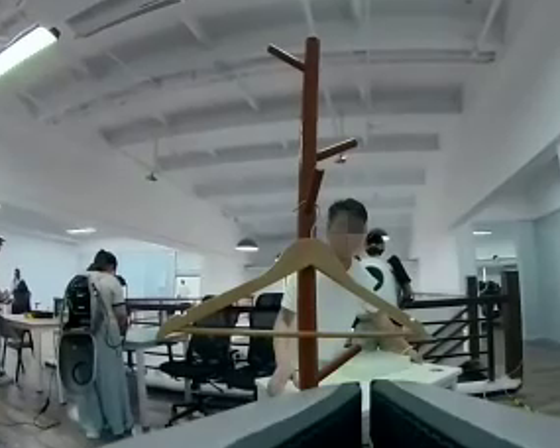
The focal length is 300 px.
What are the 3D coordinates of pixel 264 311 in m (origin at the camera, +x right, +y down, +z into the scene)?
(-0.188, 0.936, 3.154)

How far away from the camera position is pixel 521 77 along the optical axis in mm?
1890

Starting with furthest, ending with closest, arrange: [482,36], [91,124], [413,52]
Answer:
[91,124], [413,52], [482,36]

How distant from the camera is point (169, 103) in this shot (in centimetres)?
367.9

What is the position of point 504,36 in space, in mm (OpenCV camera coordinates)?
(1961, -1836, 2003)

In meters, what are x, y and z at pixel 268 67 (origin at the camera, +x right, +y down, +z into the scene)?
(-0.169, -1.586, 2.903)

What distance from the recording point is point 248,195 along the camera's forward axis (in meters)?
5.051

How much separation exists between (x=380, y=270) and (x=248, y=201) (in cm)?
353.9

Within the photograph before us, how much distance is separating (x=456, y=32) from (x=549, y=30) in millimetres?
890

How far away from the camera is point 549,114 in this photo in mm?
1585

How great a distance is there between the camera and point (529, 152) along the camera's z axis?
1.937 metres

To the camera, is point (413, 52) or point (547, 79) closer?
point (547, 79)

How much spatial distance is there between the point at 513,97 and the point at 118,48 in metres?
3.841

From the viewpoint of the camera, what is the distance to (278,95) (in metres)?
3.538

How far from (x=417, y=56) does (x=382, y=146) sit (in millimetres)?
1825

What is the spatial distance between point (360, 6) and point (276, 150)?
2.779 m

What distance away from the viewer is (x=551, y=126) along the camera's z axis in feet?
5.205

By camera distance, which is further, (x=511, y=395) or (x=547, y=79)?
(x=511, y=395)

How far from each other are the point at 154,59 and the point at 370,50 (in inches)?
85.42

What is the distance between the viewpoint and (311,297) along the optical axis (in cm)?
48.4

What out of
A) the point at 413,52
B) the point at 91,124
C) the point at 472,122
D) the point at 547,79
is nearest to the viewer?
the point at 547,79

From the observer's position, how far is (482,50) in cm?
221.3

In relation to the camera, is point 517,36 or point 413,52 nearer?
point 517,36
